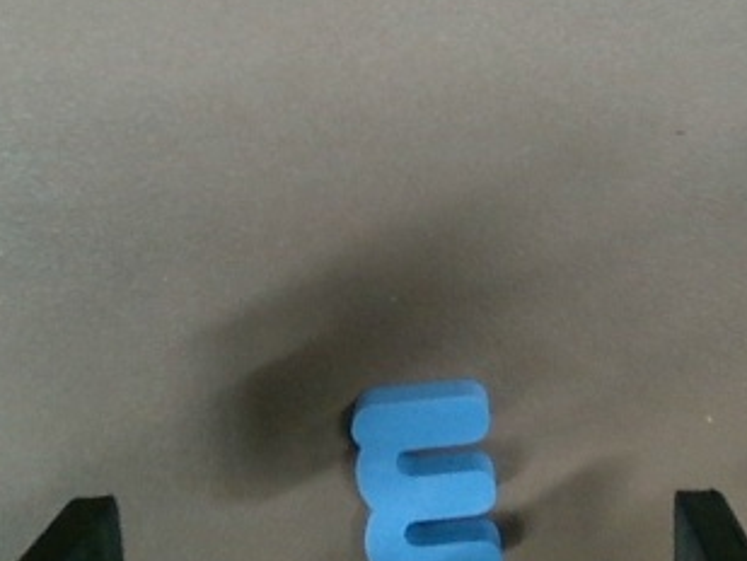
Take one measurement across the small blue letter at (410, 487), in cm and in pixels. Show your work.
True span ≈ 2.4 cm
Opposite edges: (359, 493), (496, 479)
Span in pixels = √((496 - 359)² + (493 - 479)²) = 138 px
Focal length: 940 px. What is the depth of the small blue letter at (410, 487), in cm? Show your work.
Depth = focal length × true span / span in pixels = 940 × 2.4 / 138 = 16.3 cm
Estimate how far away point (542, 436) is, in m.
0.17
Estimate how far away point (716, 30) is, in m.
0.16
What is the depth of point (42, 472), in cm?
16.9
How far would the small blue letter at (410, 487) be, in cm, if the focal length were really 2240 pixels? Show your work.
Depth = focal length × true span / span in pixels = 2240 × 2.4 / 138 = 39.0 cm
